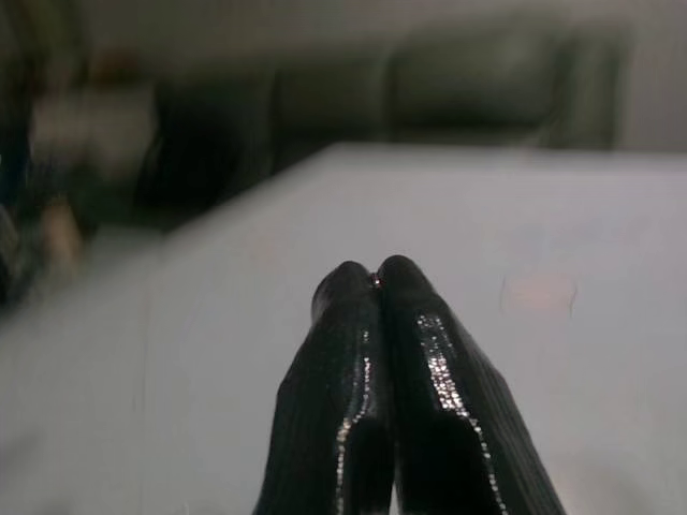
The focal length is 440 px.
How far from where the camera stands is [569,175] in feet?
2.878

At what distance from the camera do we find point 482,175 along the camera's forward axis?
840mm

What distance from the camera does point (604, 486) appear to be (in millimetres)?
197

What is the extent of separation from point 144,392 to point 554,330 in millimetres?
280

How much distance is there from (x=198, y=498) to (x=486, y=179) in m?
0.750

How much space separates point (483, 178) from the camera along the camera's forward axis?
82.8cm

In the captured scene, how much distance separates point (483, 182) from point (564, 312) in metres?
0.528

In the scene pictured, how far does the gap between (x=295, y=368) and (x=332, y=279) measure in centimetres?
2.6

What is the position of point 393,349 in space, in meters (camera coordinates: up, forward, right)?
(-0.015, 0.068, 0.008)

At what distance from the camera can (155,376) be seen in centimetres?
29.4

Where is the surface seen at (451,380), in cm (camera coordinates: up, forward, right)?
(-1.8, 6.1, 1.5)

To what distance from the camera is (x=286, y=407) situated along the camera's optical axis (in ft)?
0.204

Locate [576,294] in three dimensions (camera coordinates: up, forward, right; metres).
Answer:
(-0.035, 0.347, 0.187)

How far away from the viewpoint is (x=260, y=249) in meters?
0.484

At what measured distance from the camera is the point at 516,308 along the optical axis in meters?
0.337

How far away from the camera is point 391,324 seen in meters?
0.072
